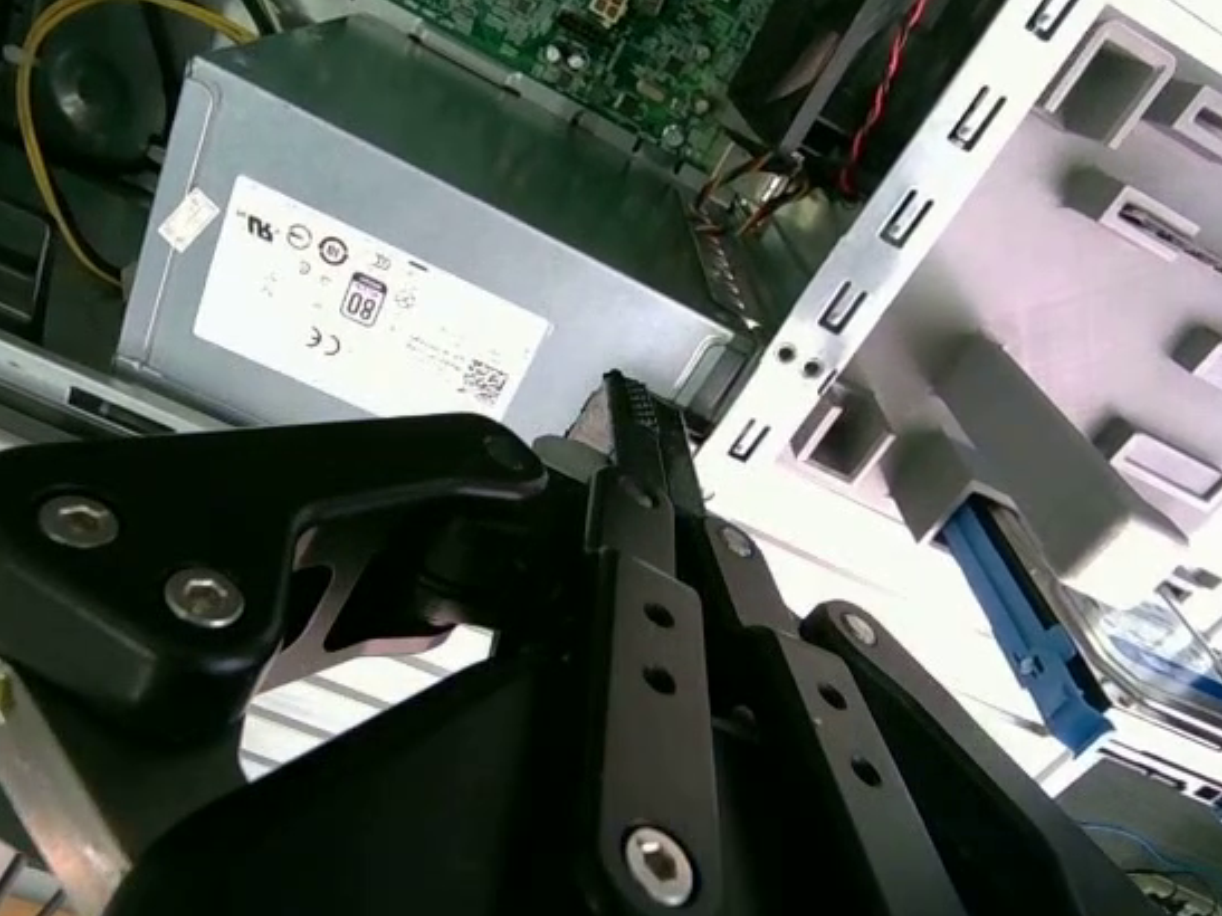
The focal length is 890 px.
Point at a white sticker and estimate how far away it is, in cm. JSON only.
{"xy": [311, 300], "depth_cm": 21.0}
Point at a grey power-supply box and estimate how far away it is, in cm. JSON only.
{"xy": [385, 237], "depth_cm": 20.2}
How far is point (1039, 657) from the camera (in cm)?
29.7
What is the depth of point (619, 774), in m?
0.069
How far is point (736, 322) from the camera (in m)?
0.215
